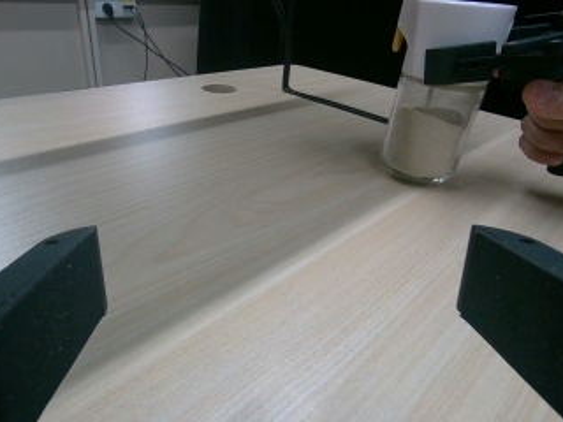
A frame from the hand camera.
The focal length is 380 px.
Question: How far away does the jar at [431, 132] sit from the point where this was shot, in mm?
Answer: 317 millimeters.

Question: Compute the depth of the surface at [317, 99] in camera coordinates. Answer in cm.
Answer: 54.2 centimeters.

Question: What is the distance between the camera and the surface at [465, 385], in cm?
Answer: 16.2 centimeters.

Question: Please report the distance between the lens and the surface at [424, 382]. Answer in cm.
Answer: 15.9 centimeters.

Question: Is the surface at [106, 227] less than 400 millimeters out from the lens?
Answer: Yes.

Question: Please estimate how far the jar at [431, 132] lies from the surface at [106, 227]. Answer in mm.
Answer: 256 millimeters.

